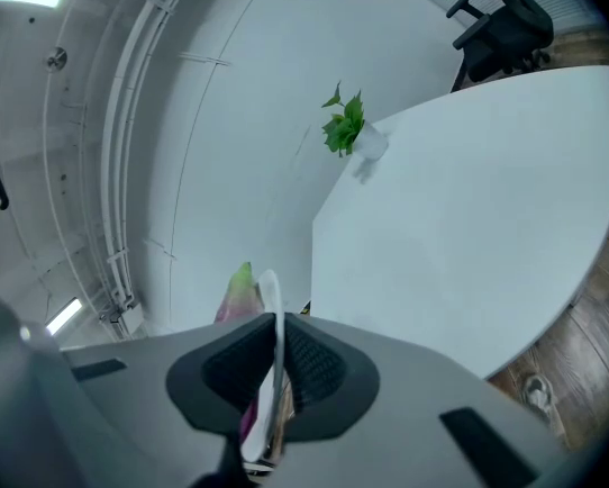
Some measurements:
Operator: What depth would a depth sensor at the camera report for pixel column 342, row 268?
Robot: 0.41 m
Operator: Who's closer to the camera, pixel column 267, row 324 or pixel column 374, row 95?
Robot: pixel column 267, row 324
Operator: If I drew a straight line from pixel column 280, row 199 to pixel column 326, row 339, how long would it be?
Robot: 1.61 m
Operator: depth from camera for pixel column 429, row 170
Robot: 0.25 m
Operator: pixel column 326, row 339 further from lens than pixel column 280, row 199
Robot: no
Operator: Can you tell how far pixel column 161, row 180 is from the camera?
Robot: 1.53 m
Operator: what's the real distance pixel column 267, row 324 to pixel column 429, row 170
Robot: 0.34 m
